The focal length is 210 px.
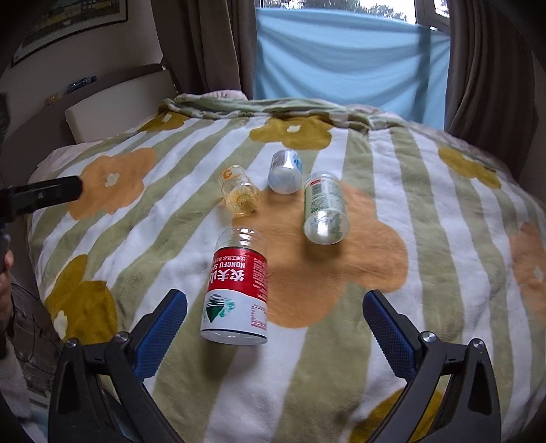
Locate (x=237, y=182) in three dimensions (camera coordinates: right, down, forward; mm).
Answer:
(-57, -81, 324)

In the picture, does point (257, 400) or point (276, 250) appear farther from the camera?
point (276, 250)

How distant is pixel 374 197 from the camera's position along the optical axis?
1.167 ft

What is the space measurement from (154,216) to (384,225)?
0.411 metres

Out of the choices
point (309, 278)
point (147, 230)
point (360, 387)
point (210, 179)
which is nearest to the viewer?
point (360, 387)

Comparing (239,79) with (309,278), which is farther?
(239,79)

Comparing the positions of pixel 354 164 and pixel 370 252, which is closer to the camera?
pixel 370 252

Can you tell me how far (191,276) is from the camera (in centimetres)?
25.9

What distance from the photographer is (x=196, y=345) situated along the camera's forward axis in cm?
19.5

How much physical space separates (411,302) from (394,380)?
101 millimetres

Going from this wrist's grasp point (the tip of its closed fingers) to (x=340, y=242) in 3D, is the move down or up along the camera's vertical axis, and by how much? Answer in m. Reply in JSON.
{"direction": "up", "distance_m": 0.024}

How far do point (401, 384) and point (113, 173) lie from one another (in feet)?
2.371

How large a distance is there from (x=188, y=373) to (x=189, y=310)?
79mm

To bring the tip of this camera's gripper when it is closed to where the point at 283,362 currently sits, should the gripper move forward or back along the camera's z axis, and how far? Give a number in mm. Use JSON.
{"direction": "forward", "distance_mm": 55}

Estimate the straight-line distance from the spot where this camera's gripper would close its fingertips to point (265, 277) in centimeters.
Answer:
8.7

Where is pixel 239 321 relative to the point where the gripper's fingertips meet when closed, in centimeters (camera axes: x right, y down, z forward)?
(-3.0, 3.9, 3.7)

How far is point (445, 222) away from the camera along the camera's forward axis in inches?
11.89

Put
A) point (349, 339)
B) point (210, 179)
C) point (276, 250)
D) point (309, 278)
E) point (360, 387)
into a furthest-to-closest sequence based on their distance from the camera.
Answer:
point (210, 179)
point (276, 250)
point (309, 278)
point (349, 339)
point (360, 387)

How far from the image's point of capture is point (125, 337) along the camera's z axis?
64mm

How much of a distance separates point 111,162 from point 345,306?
67.8 centimetres

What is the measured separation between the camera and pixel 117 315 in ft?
0.712

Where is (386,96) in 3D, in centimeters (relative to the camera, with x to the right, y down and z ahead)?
(59.7, -72.1, 81.4)

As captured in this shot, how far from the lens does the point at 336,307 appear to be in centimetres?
22.3

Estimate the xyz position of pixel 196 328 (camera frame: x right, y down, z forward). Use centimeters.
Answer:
(-8.8, 10.8, 21.0)

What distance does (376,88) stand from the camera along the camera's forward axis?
80.7 cm

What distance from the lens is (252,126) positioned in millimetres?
614

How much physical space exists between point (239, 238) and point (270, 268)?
0.067 meters
